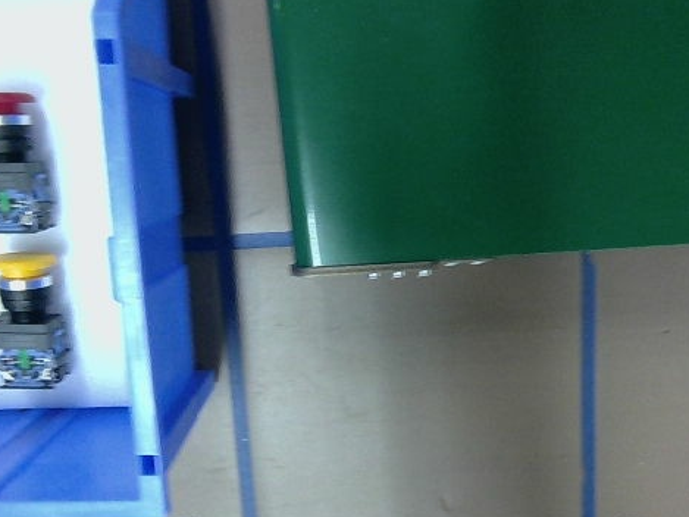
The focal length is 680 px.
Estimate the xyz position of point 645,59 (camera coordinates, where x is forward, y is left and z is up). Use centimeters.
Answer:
(36.5, -16.1, 10.6)

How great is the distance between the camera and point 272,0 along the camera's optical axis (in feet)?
1.19

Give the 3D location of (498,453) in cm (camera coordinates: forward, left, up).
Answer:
(46.9, -10.8, -13.6)

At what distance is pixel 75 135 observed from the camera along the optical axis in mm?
409

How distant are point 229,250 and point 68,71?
141mm

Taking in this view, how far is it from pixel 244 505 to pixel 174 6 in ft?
1.09

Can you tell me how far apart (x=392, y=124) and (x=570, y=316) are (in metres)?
0.19

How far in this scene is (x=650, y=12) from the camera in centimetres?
36.2

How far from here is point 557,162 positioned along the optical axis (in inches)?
14.68

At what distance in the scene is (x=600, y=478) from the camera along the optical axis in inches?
18.54

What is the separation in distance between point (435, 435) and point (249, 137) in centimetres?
23.7

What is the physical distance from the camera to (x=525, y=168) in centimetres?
37.3

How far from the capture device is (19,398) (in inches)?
16.94

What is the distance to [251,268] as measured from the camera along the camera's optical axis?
1.478ft

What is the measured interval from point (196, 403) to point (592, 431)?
0.888ft

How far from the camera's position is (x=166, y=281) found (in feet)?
1.29

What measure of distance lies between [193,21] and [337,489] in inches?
12.76

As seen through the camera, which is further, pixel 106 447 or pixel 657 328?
pixel 657 328

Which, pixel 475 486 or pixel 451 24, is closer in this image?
pixel 451 24

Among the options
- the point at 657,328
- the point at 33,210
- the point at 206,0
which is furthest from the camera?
the point at 657,328

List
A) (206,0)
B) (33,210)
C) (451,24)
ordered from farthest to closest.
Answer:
1. (206,0)
2. (33,210)
3. (451,24)

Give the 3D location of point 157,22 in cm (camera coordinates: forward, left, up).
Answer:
(39.2, 10.5, 13.2)

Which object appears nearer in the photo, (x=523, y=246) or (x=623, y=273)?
(x=523, y=246)
